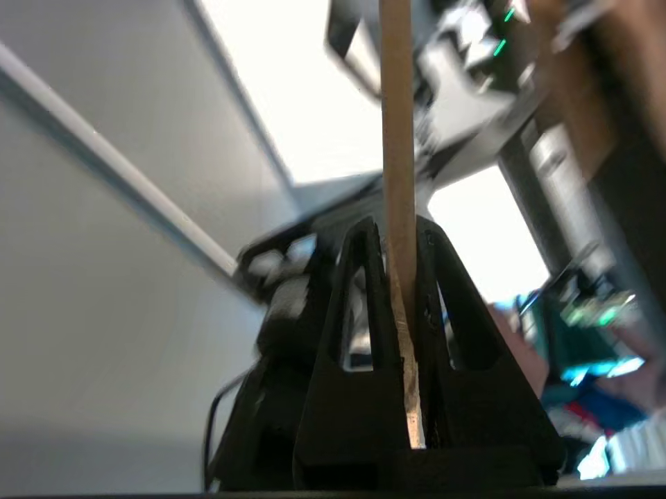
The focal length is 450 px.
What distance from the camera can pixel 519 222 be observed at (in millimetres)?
341

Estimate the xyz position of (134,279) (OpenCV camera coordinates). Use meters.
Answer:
(-0.192, 0.030, 0.450)

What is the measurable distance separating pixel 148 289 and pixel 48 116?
0.585 ft

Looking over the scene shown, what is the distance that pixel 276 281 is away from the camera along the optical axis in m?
0.424

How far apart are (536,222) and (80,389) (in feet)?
1.224

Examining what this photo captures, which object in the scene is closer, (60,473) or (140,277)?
(60,473)

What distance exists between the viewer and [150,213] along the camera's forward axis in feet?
1.656

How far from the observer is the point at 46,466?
0.310 meters

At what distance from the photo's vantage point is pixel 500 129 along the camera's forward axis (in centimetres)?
31.4

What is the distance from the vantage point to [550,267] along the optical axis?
364 mm

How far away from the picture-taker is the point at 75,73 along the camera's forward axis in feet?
1.426

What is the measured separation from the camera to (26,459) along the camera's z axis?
29.9cm

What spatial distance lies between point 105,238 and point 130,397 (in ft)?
0.473

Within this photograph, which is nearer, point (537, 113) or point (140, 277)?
point (537, 113)

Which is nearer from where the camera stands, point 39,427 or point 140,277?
point 39,427

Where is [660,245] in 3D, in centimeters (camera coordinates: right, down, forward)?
(14.5, -0.2, 19.0)

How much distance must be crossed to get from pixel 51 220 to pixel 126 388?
0.508 feet

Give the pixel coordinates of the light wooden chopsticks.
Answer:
(397, 125)
